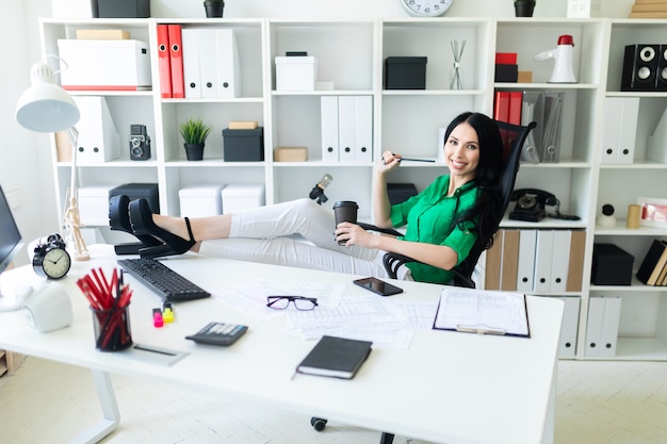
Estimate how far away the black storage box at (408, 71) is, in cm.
326.2
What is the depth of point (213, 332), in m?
1.506
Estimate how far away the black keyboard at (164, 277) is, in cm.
191.3
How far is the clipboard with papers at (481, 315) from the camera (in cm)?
168.2
